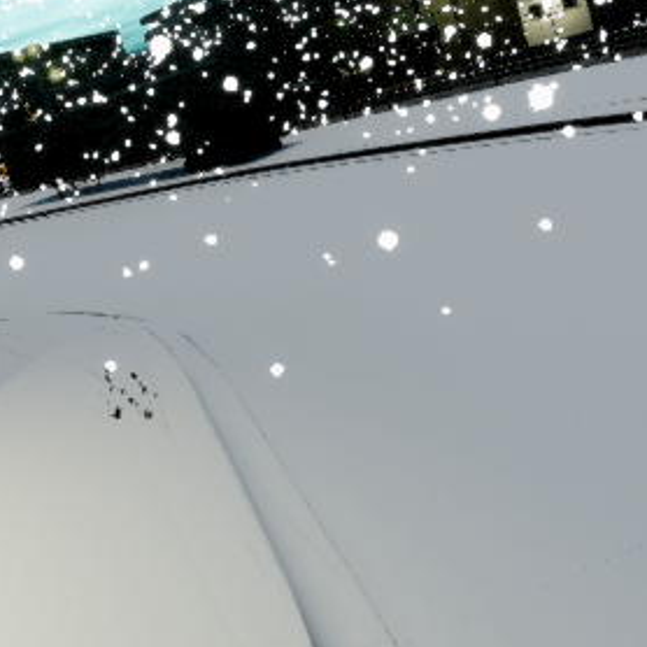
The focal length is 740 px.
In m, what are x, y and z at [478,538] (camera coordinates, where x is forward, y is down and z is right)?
(4.96, 1.19, 0.84)

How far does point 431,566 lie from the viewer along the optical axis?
4.83 m

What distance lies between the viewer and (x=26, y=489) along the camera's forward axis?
245 inches

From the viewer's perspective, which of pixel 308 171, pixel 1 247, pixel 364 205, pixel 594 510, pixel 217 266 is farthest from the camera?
pixel 1 247

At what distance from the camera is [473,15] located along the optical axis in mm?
38502

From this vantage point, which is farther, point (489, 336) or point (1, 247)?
point (1, 247)

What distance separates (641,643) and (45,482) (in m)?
4.32

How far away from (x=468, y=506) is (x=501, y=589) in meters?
0.76

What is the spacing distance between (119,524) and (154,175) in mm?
26029

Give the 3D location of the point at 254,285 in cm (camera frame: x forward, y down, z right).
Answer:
(1126, -63, -107)

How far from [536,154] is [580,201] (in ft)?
12.9

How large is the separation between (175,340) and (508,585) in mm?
5785

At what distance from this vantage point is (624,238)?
30.2 feet

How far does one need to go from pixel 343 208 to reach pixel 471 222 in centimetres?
382

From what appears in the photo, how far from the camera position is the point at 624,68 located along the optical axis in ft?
67.4

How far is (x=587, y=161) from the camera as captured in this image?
1310 cm

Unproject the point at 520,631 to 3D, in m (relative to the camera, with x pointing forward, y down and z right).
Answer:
(4.27, 1.44, 0.90)

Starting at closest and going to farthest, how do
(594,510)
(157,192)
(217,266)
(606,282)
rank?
1. (594,510)
2. (606,282)
3. (217,266)
4. (157,192)

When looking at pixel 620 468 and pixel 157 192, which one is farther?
pixel 157 192

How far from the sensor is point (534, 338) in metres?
7.32

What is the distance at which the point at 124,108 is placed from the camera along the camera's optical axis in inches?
972

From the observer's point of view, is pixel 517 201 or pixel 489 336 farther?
pixel 517 201

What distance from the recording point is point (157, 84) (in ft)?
82.3
